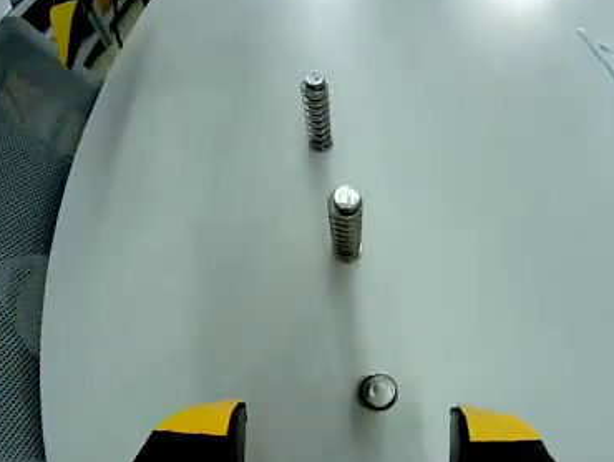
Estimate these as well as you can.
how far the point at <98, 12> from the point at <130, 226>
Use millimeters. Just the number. 2079
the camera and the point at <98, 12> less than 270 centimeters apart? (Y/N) Y
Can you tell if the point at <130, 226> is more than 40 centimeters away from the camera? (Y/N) N
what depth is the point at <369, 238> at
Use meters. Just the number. 0.204
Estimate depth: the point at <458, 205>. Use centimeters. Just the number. 20.7
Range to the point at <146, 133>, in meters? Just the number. 0.265
